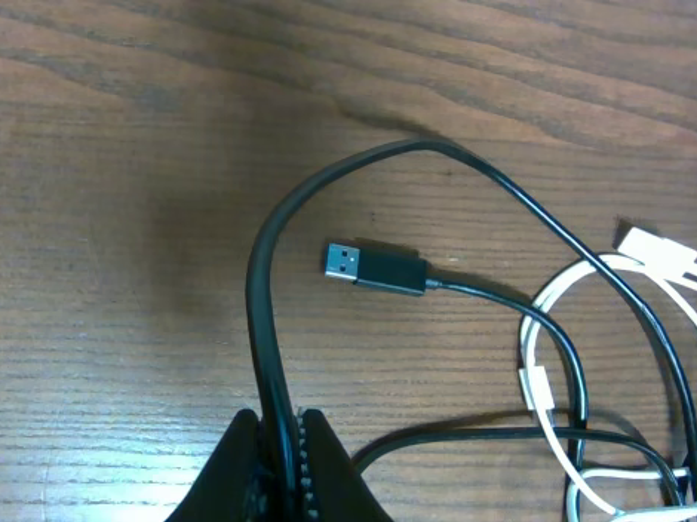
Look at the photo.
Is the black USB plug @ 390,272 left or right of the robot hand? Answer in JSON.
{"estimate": "right"}
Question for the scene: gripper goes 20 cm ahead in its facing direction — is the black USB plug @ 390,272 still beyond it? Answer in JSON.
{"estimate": false}
